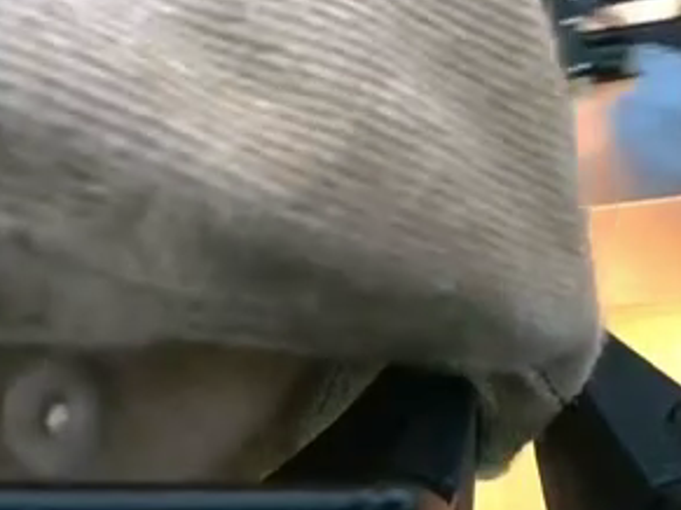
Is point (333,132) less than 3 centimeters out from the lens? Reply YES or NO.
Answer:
NO.
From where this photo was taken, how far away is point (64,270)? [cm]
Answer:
6.8 centimeters.
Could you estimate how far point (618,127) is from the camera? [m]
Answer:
Roughly 0.477 meters from the viewpoint.
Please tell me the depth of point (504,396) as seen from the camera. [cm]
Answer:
It's roughly 8.2 centimeters from the lens.
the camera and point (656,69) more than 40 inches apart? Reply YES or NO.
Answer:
NO.
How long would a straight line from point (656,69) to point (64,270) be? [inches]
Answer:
Around 18.6 inches.
